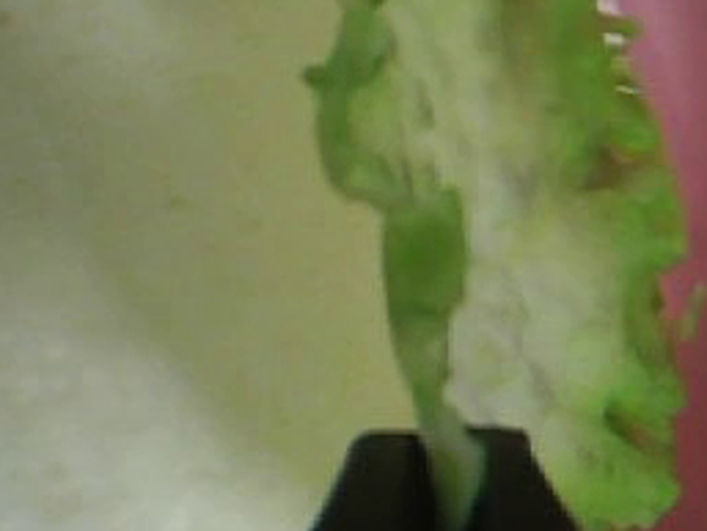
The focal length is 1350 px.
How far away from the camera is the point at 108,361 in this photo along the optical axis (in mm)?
155

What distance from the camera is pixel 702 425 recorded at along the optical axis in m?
0.21

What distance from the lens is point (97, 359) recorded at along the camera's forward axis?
0.15 meters

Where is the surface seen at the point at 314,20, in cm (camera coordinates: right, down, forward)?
(-0.5, -2.9, 15.7)

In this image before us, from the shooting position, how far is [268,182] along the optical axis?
0.16 metres

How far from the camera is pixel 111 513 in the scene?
0.16m

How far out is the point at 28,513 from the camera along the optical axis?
153 mm

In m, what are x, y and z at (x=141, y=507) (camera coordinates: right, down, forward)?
(-0.024, 0.027, 0.160)

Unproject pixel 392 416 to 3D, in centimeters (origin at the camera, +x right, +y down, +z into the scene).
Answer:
(0.5, 1.9, 17.4)

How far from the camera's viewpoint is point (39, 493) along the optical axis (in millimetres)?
154

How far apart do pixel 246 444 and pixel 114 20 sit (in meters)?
0.05

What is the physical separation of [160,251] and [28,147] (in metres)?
0.02

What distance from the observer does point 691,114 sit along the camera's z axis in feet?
0.66

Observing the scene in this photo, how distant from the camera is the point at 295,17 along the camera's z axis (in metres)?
0.16
